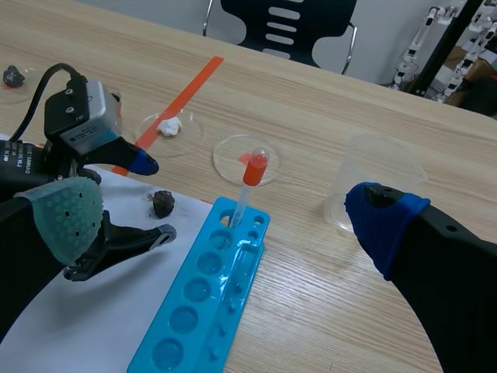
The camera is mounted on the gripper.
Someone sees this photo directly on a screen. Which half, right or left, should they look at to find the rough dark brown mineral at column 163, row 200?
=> Left.
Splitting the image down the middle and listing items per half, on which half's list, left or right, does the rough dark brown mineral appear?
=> Left.
